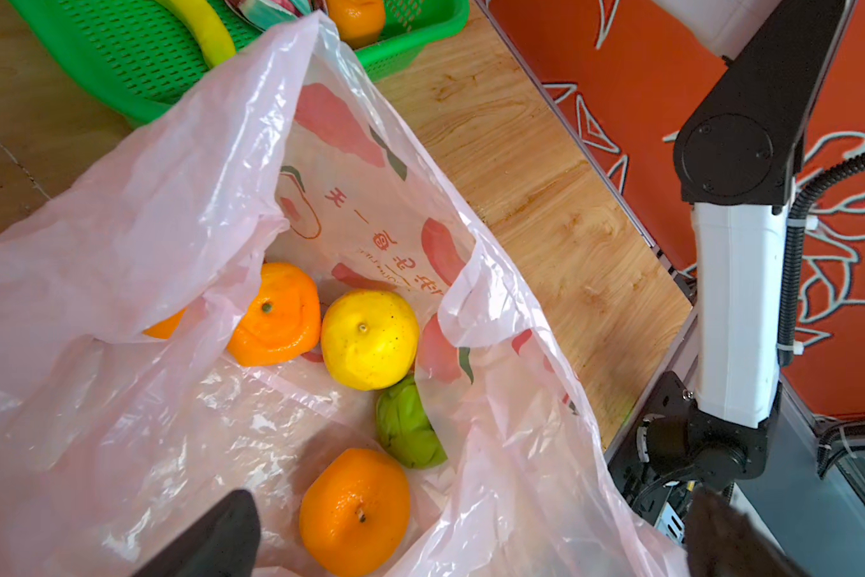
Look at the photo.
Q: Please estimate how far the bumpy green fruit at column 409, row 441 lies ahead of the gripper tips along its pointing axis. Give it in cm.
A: 17
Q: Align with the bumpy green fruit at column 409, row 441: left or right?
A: left
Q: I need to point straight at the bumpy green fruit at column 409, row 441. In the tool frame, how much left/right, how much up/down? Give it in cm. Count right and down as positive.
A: (-4, 16)
